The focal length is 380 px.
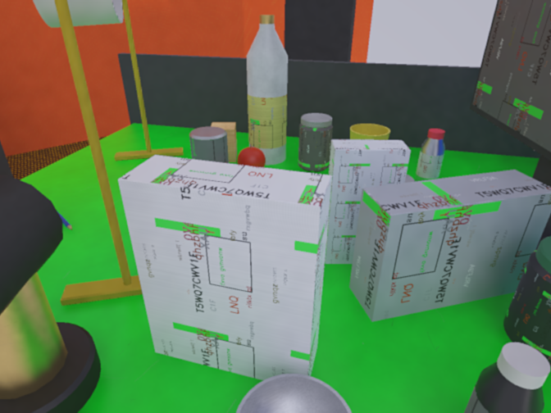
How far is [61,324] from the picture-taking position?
406 millimetres

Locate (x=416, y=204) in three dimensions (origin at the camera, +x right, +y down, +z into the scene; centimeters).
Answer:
(15.1, -0.3, 40.5)

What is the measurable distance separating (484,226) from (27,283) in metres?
0.457

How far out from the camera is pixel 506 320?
44.2cm

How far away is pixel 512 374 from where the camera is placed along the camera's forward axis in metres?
0.272

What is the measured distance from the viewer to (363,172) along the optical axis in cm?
48.6

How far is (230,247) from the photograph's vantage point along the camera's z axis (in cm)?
31.5

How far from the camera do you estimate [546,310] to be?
15.05 inches

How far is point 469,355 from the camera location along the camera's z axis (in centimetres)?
41.8

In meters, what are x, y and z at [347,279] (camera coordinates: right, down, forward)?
(0.100, 0.101, 0.528)

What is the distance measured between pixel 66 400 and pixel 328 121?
65.3cm

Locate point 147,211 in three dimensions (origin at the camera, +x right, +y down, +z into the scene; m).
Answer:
(-0.110, 0.004, 0.322)

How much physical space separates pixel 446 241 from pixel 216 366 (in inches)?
11.28

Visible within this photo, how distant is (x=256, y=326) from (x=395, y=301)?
7.46 inches

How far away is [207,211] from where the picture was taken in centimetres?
30.4

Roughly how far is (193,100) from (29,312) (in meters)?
0.864

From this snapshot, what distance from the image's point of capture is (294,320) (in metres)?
0.335

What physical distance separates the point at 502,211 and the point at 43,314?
1.556ft
